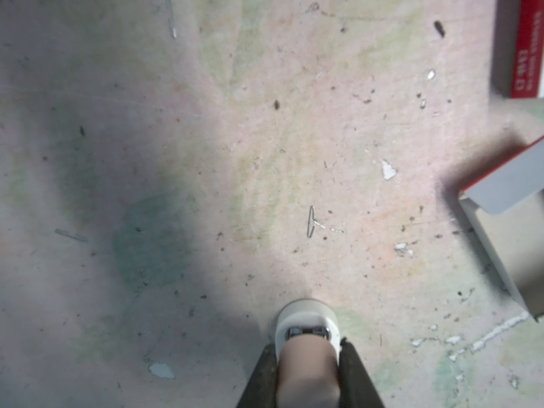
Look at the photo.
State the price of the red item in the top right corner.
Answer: Can't tell from the photo.
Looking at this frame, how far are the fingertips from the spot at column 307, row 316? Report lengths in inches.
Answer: 0.7
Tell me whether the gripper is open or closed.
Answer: The gripper is at least partly open, with its dark fingers apart on either side of a rounded object.
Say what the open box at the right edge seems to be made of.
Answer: It seems to be made of thin cardboard.
